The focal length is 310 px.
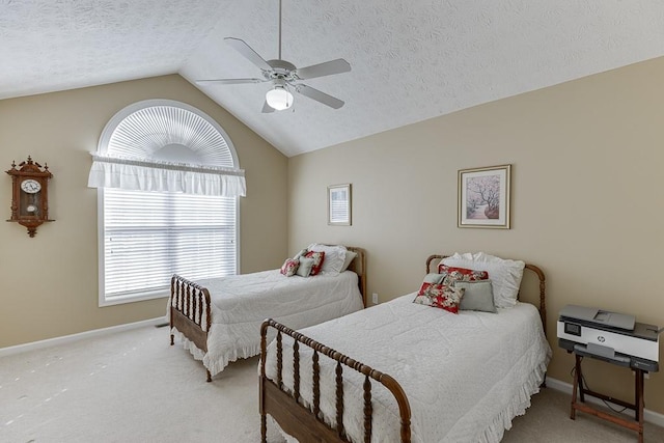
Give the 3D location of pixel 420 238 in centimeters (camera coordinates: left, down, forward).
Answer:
(-107, 20, 372)

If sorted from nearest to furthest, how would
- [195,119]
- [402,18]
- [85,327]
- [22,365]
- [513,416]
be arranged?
[513,416]
[402,18]
[22,365]
[85,327]
[195,119]

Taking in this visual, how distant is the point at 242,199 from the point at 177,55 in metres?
2.21

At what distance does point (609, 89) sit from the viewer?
8.07 ft

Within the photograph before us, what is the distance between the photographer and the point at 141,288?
4.33 meters

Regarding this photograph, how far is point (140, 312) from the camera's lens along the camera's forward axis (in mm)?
4293

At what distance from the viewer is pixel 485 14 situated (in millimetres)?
2340

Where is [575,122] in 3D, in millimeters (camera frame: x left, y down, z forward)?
(-2063, -836, 2625)

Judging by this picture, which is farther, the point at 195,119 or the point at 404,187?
the point at 195,119

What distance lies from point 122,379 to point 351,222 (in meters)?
3.17

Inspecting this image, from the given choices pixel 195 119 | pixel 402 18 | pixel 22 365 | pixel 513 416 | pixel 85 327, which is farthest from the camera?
pixel 195 119

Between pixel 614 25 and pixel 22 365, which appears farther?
pixel 22 365

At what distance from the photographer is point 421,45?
2750mm

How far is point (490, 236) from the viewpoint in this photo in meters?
3.15

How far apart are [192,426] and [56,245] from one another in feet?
9.61

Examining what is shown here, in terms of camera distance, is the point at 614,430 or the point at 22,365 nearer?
the point at 614,430

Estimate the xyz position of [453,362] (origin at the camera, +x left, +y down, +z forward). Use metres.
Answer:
(-0.69, 0.80, 1.75)

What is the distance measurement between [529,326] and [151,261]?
4.60 meters

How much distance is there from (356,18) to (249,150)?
3.07 m

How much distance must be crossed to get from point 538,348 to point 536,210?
1.20 meters

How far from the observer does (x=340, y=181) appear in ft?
15.5

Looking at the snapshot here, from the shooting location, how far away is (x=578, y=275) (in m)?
2.63

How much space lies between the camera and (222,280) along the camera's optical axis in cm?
381
